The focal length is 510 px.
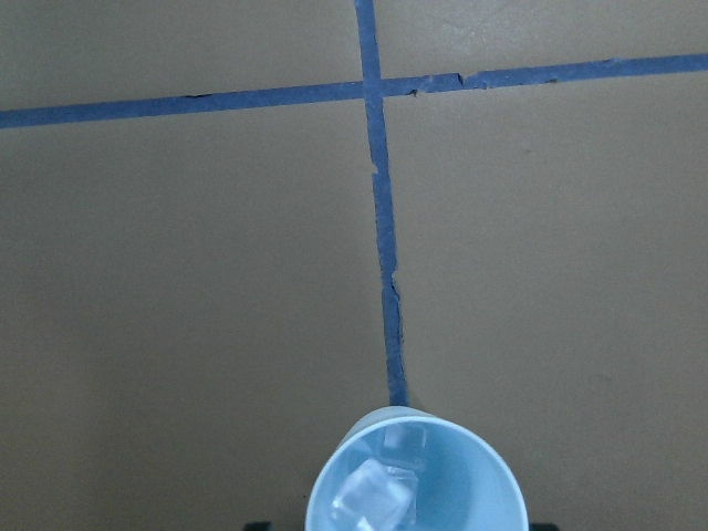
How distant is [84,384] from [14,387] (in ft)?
0.119

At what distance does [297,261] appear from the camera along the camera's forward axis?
0.885 ft

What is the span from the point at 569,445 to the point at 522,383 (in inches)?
1.51

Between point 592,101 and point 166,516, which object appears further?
point 592,101

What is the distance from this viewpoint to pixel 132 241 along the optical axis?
0.889 ft

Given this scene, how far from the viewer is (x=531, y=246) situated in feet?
0.886

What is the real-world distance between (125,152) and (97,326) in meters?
0.094

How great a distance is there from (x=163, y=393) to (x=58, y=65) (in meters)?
0.188

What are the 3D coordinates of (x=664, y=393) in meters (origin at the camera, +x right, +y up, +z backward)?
(0.159, -0.066, -0.262)

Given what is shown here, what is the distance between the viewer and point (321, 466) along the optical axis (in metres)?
0.260

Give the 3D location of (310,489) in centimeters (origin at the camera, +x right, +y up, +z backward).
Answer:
(-2.3, -11.4, -25.9)

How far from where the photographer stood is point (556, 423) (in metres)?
0.261

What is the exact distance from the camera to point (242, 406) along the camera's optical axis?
10.33 inches

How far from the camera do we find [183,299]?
26.8 cm

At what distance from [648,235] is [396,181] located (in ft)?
0.447

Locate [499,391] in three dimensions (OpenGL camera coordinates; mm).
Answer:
(74, -65, -262)

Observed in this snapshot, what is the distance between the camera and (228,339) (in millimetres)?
266

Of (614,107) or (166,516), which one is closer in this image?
(166,516)

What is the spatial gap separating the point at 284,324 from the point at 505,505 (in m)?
0.134

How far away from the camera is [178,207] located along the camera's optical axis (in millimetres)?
273
